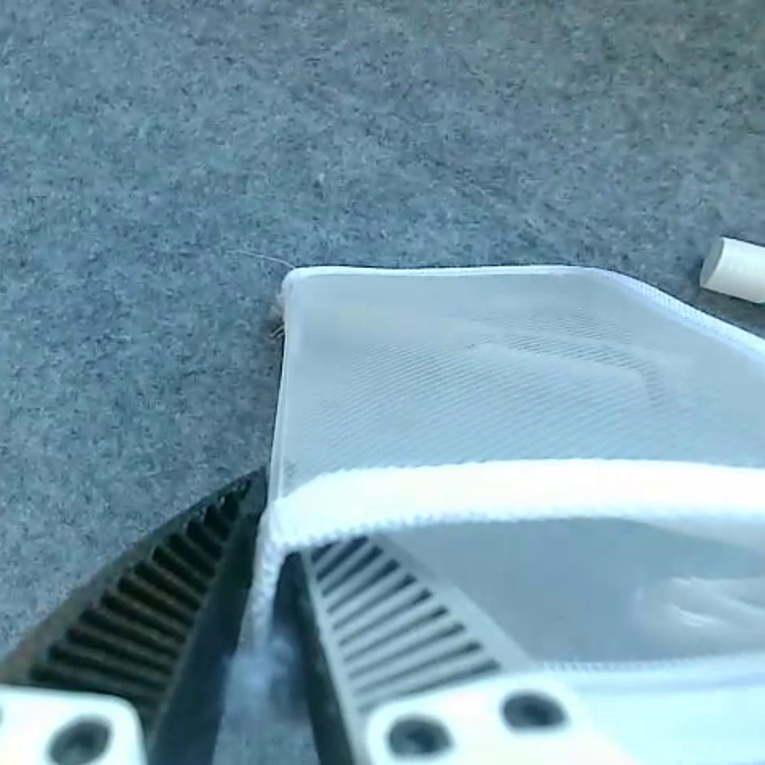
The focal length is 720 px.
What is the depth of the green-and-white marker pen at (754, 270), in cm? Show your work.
Actual size ≈ 2.0 cm
Edges: (747, 300), (760, 246)
Size in pixels = √((760 - 747)² + (300 - 246)²) = 56 px
Depth = focal length × actual size / size in pixels = 720 × 2.0 / 56 = 25.7 cm
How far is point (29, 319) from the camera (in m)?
0.32
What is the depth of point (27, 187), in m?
0.33
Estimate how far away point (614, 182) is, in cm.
30.1
